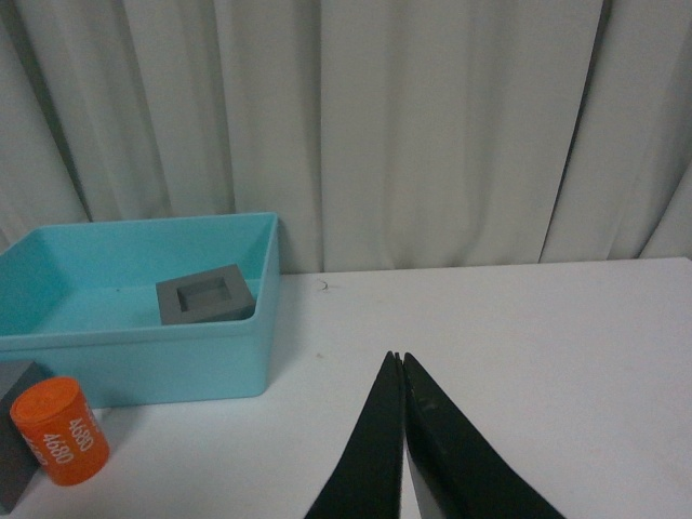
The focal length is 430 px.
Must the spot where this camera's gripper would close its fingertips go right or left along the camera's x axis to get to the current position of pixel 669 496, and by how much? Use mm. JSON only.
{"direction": "right", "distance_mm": 249}

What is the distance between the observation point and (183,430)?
1.311 ft

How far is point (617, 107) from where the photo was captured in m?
0.495

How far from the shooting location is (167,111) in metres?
0.491

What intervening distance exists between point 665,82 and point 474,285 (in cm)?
31.8

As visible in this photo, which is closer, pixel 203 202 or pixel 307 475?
pixel 307 475

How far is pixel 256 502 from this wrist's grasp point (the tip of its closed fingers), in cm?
30.3

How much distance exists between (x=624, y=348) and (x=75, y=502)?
0.560 meters

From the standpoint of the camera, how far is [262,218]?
565 millimetres

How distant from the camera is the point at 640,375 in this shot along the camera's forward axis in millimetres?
450

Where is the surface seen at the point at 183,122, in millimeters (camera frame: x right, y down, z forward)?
(-190, -165, 499)

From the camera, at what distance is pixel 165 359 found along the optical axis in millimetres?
389

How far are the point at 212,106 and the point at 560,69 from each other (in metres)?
0.395

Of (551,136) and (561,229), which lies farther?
(561,229)

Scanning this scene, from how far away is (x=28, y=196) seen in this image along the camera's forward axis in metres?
0.544

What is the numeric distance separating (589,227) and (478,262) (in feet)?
0.521

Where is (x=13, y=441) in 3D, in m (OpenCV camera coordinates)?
(-0.267, 0.142, 0.342)

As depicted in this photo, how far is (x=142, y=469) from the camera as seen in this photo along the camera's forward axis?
36.6 cm

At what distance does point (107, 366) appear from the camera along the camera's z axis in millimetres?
389

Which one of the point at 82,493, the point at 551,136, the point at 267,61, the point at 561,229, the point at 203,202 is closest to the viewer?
the point at 82,493

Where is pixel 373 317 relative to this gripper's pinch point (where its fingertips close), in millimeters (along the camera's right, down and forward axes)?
(26, 43, 437)

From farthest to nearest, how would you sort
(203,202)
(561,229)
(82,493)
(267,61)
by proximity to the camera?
(561,229) > (203,202) > (267,61) > (82,493)

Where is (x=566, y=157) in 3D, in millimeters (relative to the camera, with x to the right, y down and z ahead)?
(273, -134, 533)

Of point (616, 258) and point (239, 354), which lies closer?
point (239, 354)

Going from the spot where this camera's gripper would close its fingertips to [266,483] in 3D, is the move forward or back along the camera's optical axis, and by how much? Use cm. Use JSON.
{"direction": "forward", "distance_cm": 25.3}

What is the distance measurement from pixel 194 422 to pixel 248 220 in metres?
0.261

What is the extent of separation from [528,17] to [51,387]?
1.865 feet
